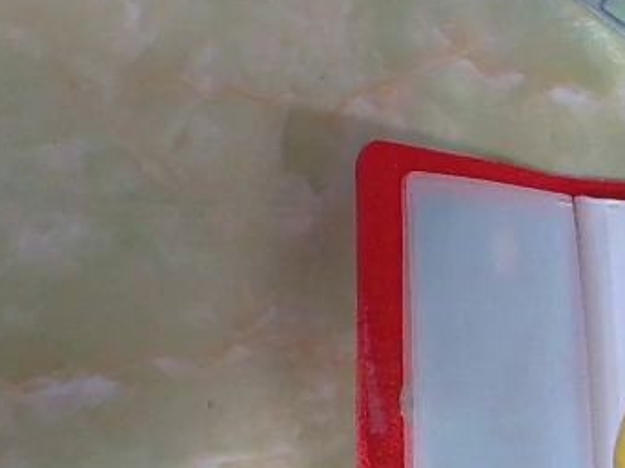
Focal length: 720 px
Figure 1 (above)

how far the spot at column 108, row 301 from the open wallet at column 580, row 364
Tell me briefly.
About 4.6 inches apart.

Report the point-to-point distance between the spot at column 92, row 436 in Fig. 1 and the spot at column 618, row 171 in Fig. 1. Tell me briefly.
Roughly 6.2 inches in a straight line.

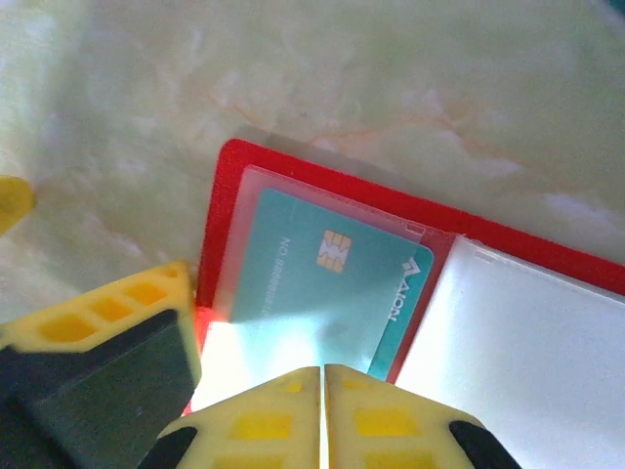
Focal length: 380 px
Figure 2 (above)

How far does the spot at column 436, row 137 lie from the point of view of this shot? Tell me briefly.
Approximately 4.0 inches.

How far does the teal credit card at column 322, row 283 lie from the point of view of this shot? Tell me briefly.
Looks like 4.6 inches.

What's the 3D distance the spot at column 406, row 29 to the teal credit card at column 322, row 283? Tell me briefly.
It's about 3.0 inches.

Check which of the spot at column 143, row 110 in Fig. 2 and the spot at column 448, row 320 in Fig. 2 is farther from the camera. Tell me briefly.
The spot at column 143, row 110 in Fig. 2, it's more distant.

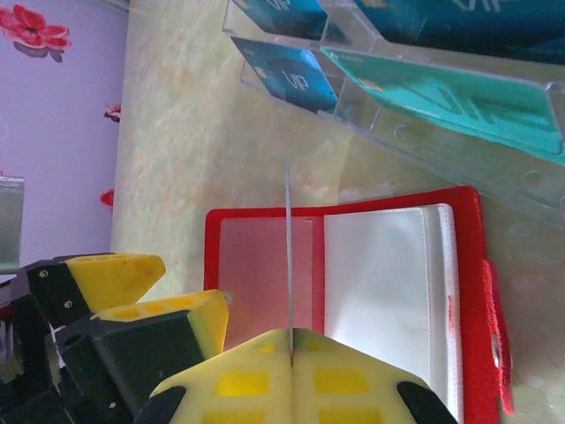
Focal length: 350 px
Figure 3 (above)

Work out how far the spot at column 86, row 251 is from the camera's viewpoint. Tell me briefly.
It's about 25.6 inches away.

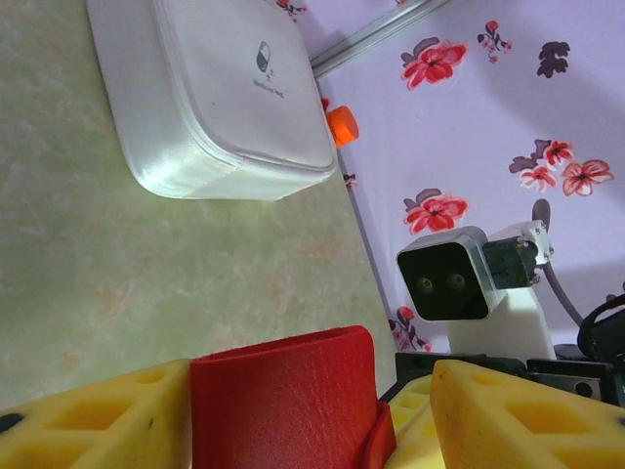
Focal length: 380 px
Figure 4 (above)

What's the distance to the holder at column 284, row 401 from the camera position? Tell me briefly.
3.6 inches.

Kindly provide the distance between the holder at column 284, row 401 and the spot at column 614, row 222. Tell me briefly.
It comes to 27.5 inches.

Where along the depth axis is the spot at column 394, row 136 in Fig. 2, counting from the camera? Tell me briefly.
4.1 inches.

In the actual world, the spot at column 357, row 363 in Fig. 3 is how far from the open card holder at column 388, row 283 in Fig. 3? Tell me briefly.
Best guess: 3.7 inches.

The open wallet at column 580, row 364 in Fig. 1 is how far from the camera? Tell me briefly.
7.4 inches, roughly.

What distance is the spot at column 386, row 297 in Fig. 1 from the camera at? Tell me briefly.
It's roughly 6.5 inches from the lens.

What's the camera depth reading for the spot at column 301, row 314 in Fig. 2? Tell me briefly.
4.8 inches, roughly.

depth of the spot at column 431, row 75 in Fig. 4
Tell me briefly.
The depth is 27.8 inches.

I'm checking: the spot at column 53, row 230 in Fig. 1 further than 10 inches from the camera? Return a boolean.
false

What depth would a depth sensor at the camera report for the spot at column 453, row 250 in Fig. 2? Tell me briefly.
Roughly 4.0 inches.

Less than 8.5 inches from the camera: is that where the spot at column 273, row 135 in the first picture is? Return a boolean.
true

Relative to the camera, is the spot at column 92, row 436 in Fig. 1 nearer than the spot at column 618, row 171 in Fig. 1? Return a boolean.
true

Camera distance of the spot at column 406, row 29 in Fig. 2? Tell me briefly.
Close to 3.9 inches.

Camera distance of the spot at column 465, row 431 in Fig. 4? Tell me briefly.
Somewhere near 2.9 inches.

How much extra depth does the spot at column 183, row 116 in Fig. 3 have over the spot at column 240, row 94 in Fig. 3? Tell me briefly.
That's about 3.7 inches.

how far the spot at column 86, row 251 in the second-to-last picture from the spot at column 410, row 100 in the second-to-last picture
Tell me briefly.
I'd say 26.7 inches.

